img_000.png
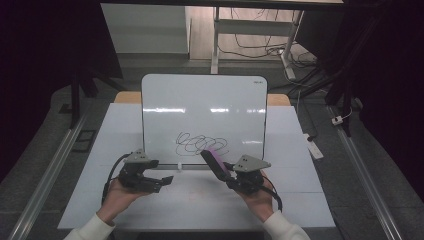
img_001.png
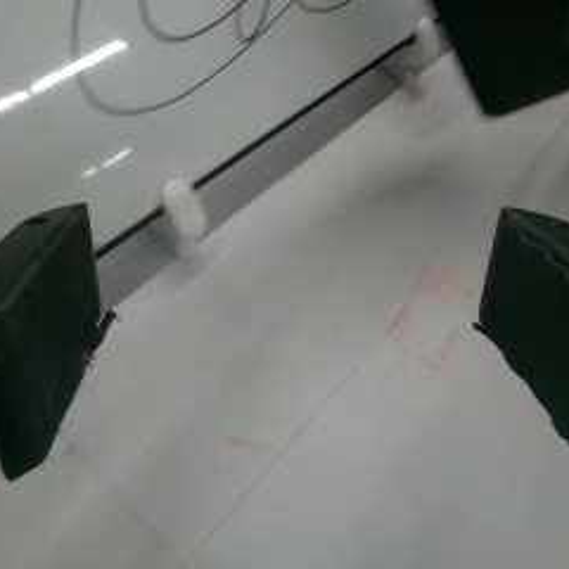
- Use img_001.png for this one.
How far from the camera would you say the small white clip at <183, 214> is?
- about 0.18 m
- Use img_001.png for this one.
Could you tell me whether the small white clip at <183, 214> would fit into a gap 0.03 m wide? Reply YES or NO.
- YES
